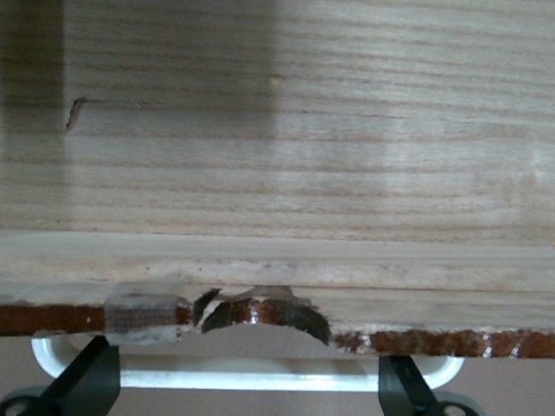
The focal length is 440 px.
1. Determine the displacement, expressed in the gripper frame, that brings the fingertips to the white bar handle.
left by 4.8 cm, down by 1.8 cm, forward by 2.5 cm
2. Compute the lateral displacement of the wooden box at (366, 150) from the center of the fingertips.
right by 5.1 cm
3. For the gripper to line up with the wooden box, what vertical move in the gripper's own frame is needed?
up by 7.9 cm
4. By how much should the gripper move forward to bring its tips level with the wooden box?
4.1 cm
